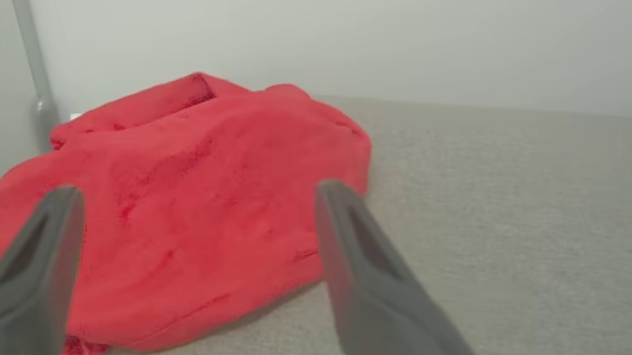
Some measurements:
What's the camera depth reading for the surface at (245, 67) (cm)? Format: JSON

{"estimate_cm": 71.8}

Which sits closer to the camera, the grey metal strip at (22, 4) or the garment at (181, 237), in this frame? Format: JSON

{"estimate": "garment"}

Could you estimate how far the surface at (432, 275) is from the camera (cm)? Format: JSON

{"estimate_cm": 31.3}

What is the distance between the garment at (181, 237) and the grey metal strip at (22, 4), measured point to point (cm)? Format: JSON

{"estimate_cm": 56.5}

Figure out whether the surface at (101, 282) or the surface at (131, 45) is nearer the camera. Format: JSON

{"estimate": "surface at (101, 282)"}

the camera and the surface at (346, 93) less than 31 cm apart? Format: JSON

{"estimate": false}

